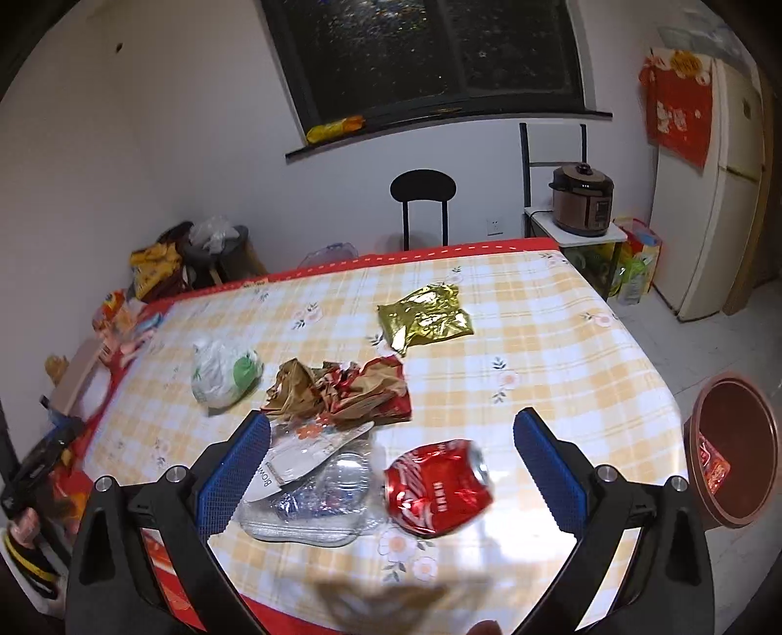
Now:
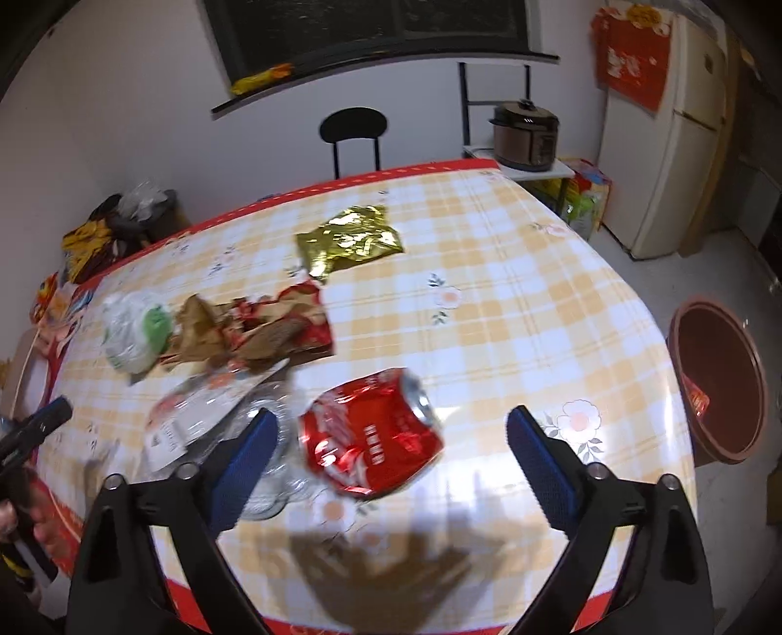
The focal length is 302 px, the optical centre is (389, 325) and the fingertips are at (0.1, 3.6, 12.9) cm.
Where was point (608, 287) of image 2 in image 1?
[640, 376]
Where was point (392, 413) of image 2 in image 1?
[457, 474]
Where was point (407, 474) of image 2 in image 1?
[463, 520]
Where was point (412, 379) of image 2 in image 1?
[476, 450]
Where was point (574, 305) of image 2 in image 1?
[609, 391]
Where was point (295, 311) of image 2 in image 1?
[384, 385]
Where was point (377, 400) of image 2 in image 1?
[446, 463]
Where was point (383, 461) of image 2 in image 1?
[446, 510]
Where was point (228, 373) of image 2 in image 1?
[315, 425]
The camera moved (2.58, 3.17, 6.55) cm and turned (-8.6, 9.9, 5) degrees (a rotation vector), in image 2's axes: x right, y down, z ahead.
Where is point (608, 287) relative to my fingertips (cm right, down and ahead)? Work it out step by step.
Match in image 1: (640, 376)
Lens distortion: too large to triangulate
Estimated depth ≈ 24.4 cm
Right of the camera ≈ 22.1 cm
Down from the camera ≈ -3.8 cm
Offset = (right, down, depth) - fingertips = (22.1, -3.8, 24.4) - (0.1, 3.6, 12.9) = (22.0, -7.4, 11.5) cm
Would the fingertips close on that exact spot? no
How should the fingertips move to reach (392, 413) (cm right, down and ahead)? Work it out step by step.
Match in image 1: (457, 474)
Lens distortion: too large to triangulate
Estimated depth ≈ 21.1 cm
Right of the camera ≈ 0.3 cm
Down from the camera ≈ 6.4 cm
Offset = (right, down, depth) - fingertips = (0.3, 6.4, 21.1) - (0.1, 3.6, 12.9) = (0.2, 2.8, 8.2) cm
Would the fingertips close on that exact spot? no
